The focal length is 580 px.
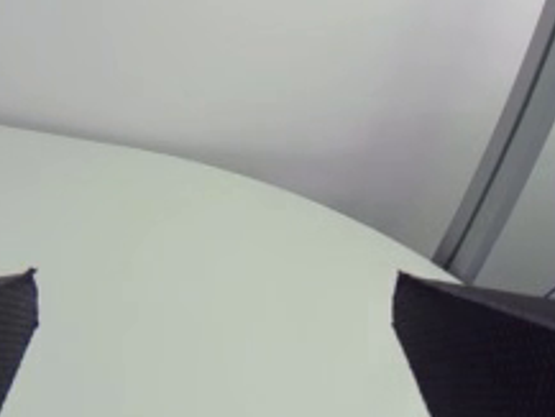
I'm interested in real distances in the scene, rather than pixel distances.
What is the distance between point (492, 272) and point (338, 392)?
0.774 m

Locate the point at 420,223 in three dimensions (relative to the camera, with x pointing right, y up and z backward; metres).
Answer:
(0.260, -0.031, -1.039)

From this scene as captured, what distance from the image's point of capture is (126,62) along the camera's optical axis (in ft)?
2.434

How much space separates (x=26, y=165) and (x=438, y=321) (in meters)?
0.660

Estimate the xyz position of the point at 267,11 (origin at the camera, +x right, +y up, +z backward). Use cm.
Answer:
(-1.1, 26.6, -75.7)

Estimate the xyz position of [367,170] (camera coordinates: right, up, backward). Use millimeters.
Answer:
(146, 61, -943)

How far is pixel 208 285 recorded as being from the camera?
1.903 feet

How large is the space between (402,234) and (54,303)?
0.700 meters

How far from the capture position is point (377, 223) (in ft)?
3.315

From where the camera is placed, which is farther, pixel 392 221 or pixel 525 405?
pixel 392 221

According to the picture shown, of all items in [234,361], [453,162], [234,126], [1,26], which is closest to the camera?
[234,361]

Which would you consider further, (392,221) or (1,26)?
(392,221)

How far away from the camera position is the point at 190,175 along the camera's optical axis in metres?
0.778

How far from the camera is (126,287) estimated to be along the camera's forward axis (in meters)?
0.536

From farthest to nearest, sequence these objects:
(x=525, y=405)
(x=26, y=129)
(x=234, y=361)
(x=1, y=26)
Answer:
(x=26, y=129) → (x=1, y=26) → (x=234, y=361) → (x=525, y=405)

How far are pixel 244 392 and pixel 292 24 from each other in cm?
51.3

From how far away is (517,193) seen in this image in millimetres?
710

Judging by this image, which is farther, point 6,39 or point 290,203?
point 290,203

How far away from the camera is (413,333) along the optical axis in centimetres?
10.1

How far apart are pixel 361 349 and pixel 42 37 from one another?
0.546 m

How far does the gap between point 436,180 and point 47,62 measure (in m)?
0.665

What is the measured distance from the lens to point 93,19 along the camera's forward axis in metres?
0.697

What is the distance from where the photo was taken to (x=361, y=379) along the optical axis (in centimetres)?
52.6
